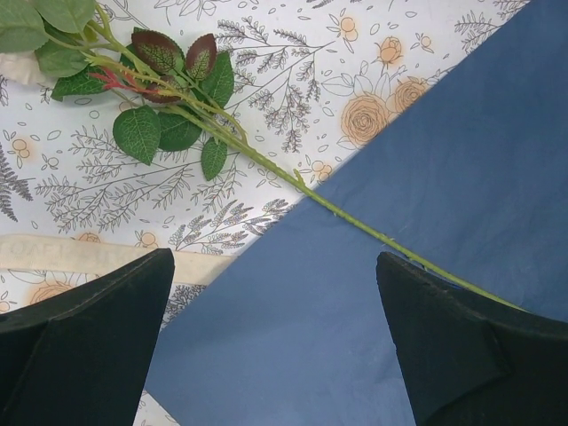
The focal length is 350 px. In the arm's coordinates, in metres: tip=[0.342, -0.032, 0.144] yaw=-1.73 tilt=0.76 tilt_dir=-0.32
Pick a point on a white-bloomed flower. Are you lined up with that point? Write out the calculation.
White-bloomed flower: at (19, 67)
Going straight down, the gripper lands at: (251, 218)
Gap right in the picture ~ -0.146 m
Gap up in the picture ~ 0.099 m
Picture right, in the arm's axes = (cos(yaw), sin(yaw)) = (cos(-1.73), sin(-1.73)) = (-0.159, -0.987)
Picture up, in the arm's axes = (-sin(yaw), cos(yaw)) = (0.987, -0.159)
Move = gap right * picture right + gap up * picture up = -0.146 * (-0.159, -0.987) + 0.099 * (0.987, -0.159) = (0.121, 0.128) m
Target = tip + move = (0.342, -0.032) + (0.121, 0.128) = (0.463, 0.096) m
Length of the move = sqrt(0.121**2 + 0.128**2) = 0.176 m
Lined up (within 0.02 m)? 0.176 >= 0.02, so no
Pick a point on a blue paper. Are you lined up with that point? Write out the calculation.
Blue paper: at (285, 343)
Going straight down, the gripper lands at: (251, 218)
Gap right in the picture ~ 0.028 m
Gap up in the picture ~ -0.105 m
Picture right, in the arm's axes = (cos(yaw), sin(yaw)) = (cos(-1.73), sin(-1.73)) = (-0.159, -0.987)
Picture up, in the arm's axes = (-sin(yaw), cos(yaw)) = (0.987, -0.159)
Move = gap right * picture right + gap up * picture up = 0.028 * (-0.159, -0.987) + (-0.105) * (0.987, -0.159) = (-0.108, -0.011) m
Target = tip + move = (0.342, -0.032) + (-0.108, -0.011) = (0.234, -0.043) m
Length of the move = sqrt((-0.108)**2 + (-0.011)**2) = 0.109 m
Lined up (within 0.02 m)? 0.109 >= 0.02, so no
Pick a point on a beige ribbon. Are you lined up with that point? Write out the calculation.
Beige ribbon: at (22, 252)
Going straight down, the gripper lands at: (251, 218)
Gap right in the picture ~ -0.167 m
Gap up in the picture ~ -0.023 m
Picture right, in the arm's axes = (cos(yaw), sin(yaw)) = (cos(-1.73), sin(-1.73)) = (-0.159, -0.987)
Picture up, in the arm's axes = (-sin(yaw), cos(yaw)) = (0.987, -0.159)
Move = gap right * picture right + gap up * picture up = -0.167 * (-0.159, -0.987) + (-0.023) * (0.987, -0.159) = (0.004, 0.168) m
Target = tip + move = (0.342, -0.032) + (0.004, 0.168) = (0.346, 0.136) m
Length of the move = sqrt(0.004**2 + 0.168**2) = 0.168 m
Lined up (within 0.02 m)? 0.168 >= 0.02, so no
